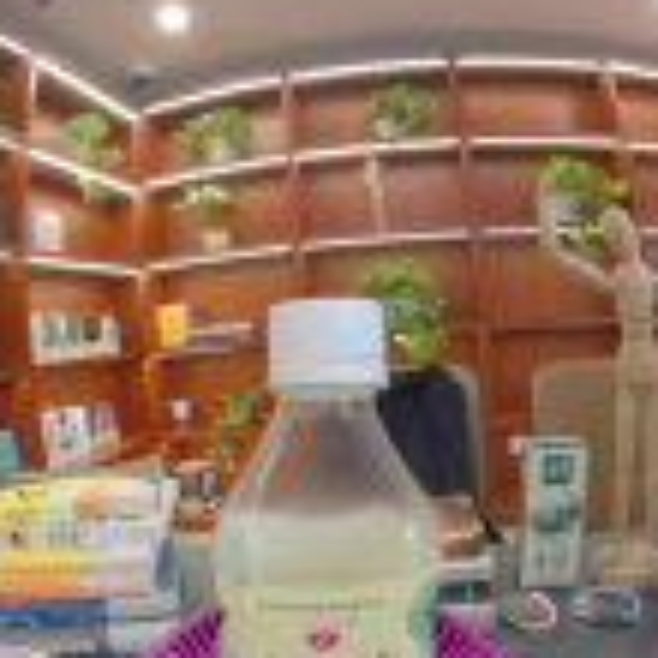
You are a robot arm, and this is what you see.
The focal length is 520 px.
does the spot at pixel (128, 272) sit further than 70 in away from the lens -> yes
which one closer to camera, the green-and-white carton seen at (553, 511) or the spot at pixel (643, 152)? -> the green-and-white carton seen at (553, 511)
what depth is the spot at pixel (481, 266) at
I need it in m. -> about 2.295 m
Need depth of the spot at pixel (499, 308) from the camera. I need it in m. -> about 2.401 m
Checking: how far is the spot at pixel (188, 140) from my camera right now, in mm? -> about 2450 mm
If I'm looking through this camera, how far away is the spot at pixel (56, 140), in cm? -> about 209.5 cm
